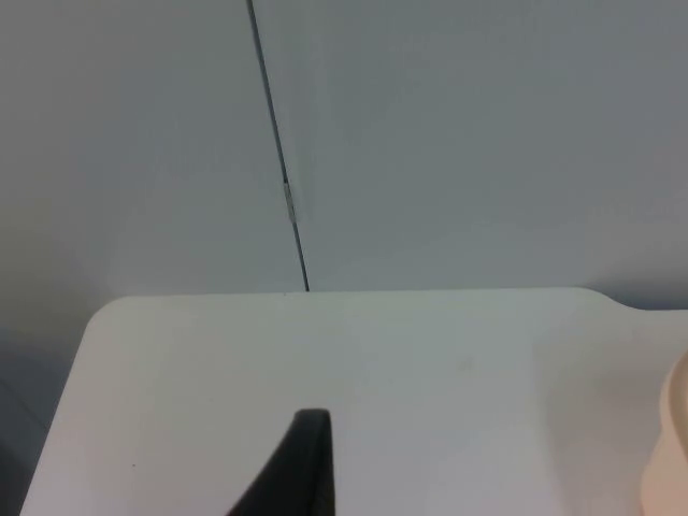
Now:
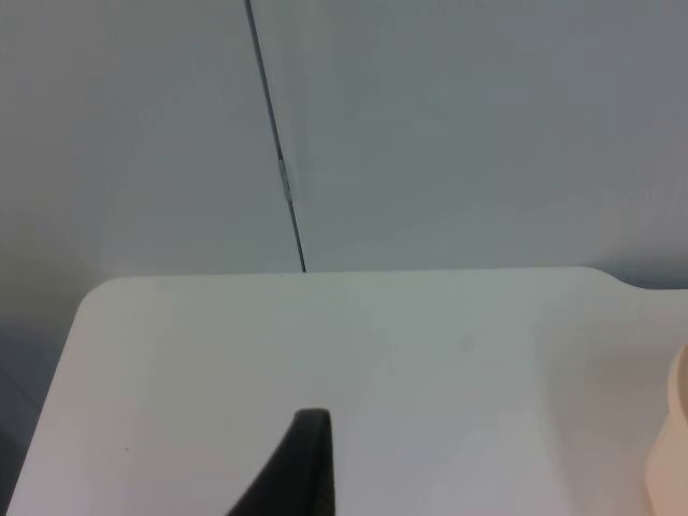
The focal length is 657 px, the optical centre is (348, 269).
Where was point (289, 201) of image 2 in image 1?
[293, 222]
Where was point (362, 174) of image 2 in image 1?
[364, 196]
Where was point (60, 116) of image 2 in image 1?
[73, 141]
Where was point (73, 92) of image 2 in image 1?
[86, 119]
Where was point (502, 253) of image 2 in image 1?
[500, 273]
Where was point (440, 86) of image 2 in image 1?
[438, 112]
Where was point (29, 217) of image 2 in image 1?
[40, 238]
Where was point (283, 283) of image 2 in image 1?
[286, 302]
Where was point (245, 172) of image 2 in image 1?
[251, 194]
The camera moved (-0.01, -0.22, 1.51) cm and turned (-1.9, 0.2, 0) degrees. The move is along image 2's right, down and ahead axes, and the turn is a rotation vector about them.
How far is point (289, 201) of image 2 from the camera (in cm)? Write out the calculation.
In image 1: (293, 222)
Lens distortion: small
Corrected for the turn = (293, 222) rotated by (1.9, -0.2, 0) degrees = (291, 200)
Parallax in x = 291 - 289 = 2 px, too small to triangulate
Depth ≈ 56.2 cm
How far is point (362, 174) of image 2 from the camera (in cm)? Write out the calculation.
In image 1: (364, 196)
Lens distortion: small
Corrected for the turn = (364, 196) rotated by (1.9, -0.2, 0) degrees = (362, 174)
Parallax in x = 362 - 362 = 0 px, too small to triangulate
Depth ≈ 53.4 cm
